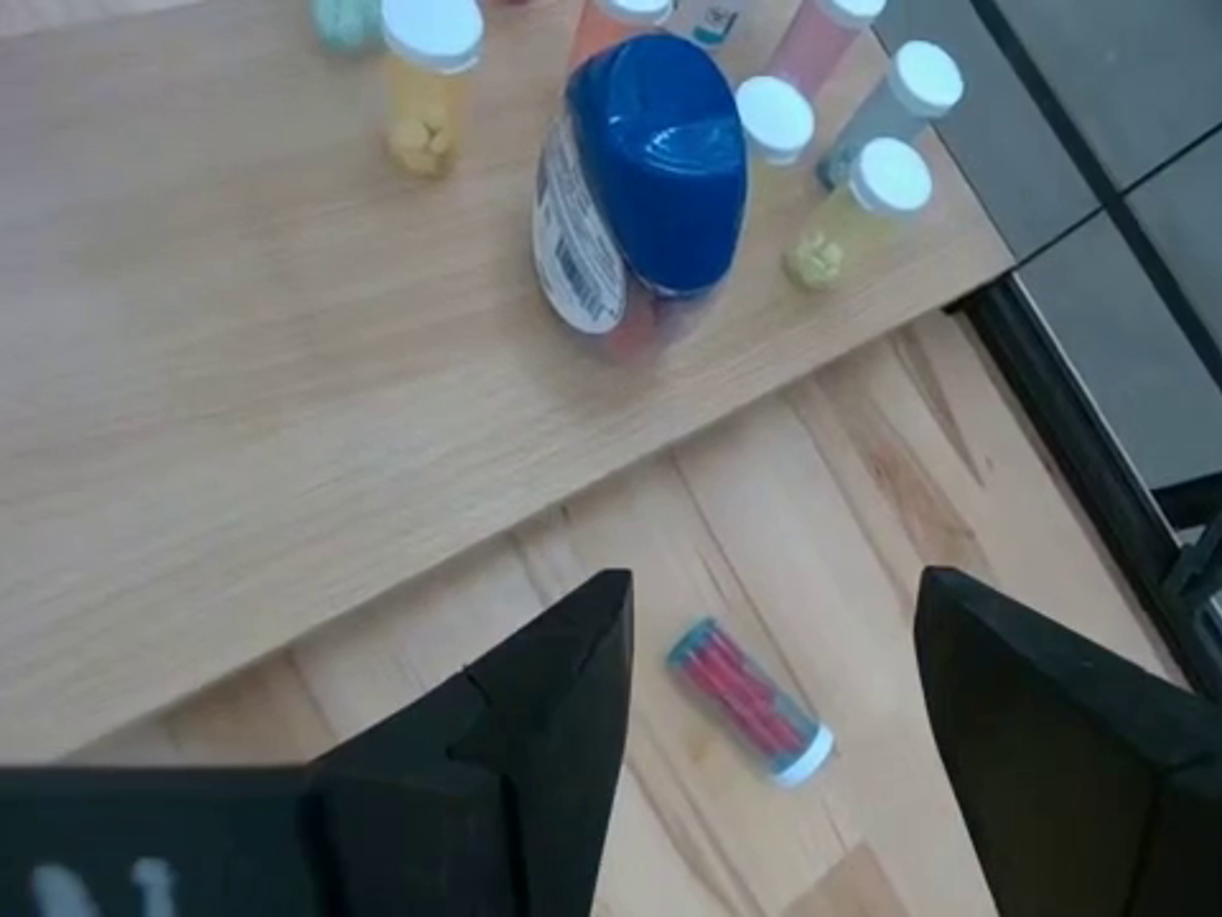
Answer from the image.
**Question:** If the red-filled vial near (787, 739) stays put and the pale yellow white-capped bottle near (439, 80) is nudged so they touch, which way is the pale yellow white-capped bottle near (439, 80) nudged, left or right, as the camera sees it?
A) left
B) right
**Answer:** B

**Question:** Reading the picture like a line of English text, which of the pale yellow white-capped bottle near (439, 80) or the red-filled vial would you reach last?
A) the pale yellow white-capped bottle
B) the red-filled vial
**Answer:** B

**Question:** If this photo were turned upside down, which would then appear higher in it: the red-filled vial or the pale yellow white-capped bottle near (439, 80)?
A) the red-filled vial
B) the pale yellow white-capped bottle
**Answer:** A

